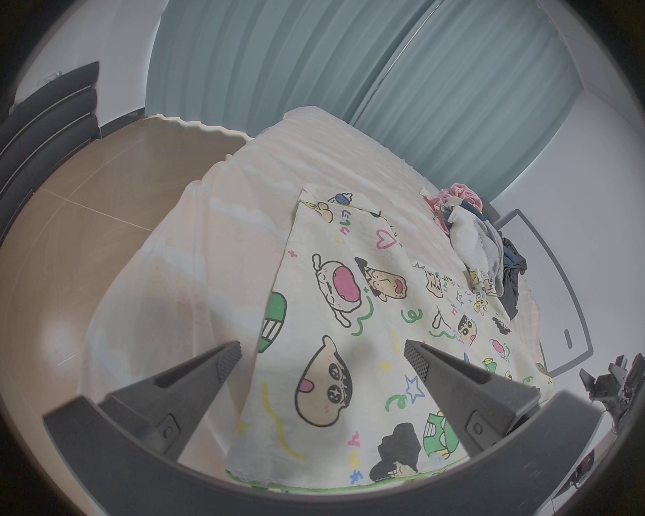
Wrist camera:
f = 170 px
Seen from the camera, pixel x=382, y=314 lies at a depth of 0.144 metres.
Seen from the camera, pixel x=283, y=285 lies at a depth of 0.110 metres.
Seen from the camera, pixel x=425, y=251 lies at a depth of 0.270 metres.
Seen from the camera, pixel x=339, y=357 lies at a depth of 0.103 metres.
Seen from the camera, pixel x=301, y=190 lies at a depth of 0.201 metres.
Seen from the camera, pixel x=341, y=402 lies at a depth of 0.082 metres.
